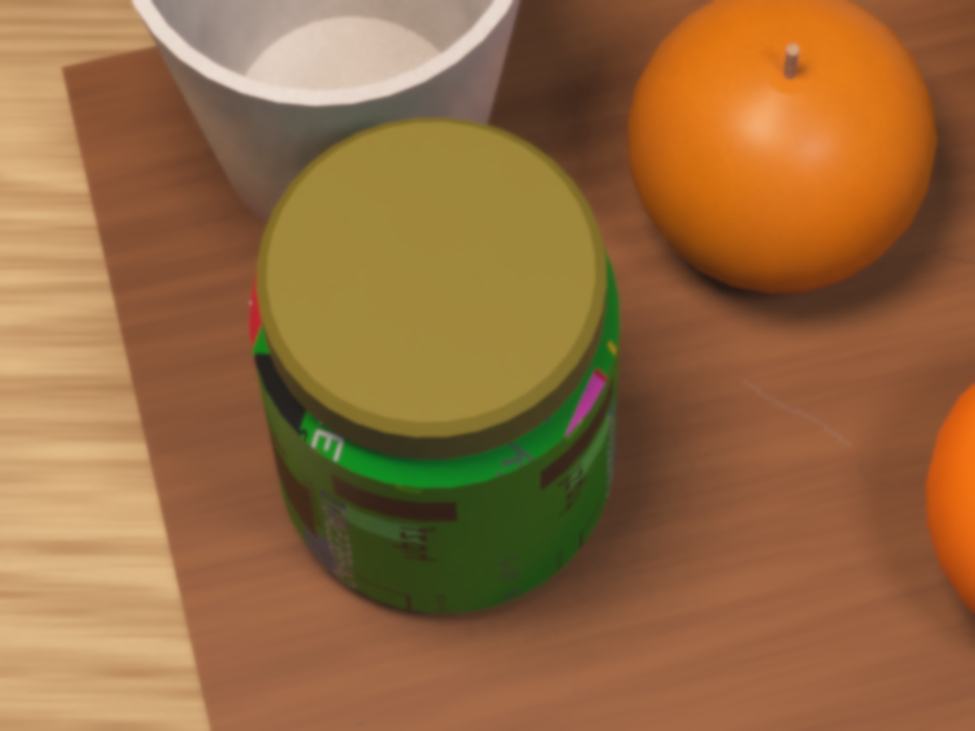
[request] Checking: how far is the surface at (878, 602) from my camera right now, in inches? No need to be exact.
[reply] Approximately 28 inches.
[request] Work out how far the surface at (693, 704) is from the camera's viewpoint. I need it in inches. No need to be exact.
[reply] Approximately 27 inches.
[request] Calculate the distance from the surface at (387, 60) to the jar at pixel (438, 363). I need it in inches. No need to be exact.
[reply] Approximately 6 inches.
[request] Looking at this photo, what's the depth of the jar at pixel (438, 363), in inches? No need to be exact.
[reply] Approximately 24 inches.
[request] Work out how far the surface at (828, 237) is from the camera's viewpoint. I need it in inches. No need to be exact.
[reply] Approximately 27 inches.
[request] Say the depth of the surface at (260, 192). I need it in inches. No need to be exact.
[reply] Approximately 28 inches.
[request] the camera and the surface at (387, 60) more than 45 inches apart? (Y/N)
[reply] N.
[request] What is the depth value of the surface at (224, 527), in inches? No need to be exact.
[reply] Approximately 28 inches.
